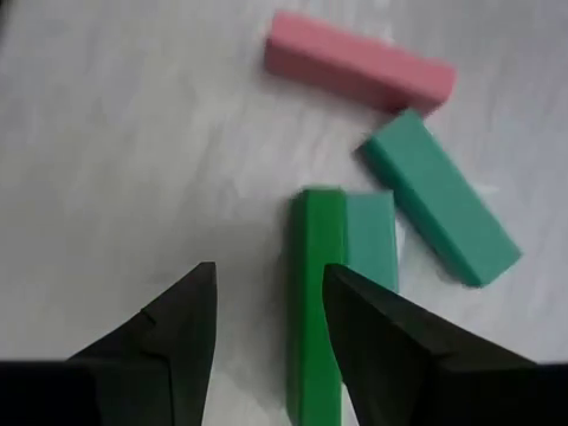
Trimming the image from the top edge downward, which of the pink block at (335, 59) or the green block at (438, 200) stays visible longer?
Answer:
the green block
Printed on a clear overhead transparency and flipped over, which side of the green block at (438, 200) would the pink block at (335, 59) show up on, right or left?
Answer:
right
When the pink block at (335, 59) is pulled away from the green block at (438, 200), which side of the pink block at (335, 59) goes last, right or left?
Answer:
right
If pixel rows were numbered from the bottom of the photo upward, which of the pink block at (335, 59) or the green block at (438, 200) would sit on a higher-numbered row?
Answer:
the pink block
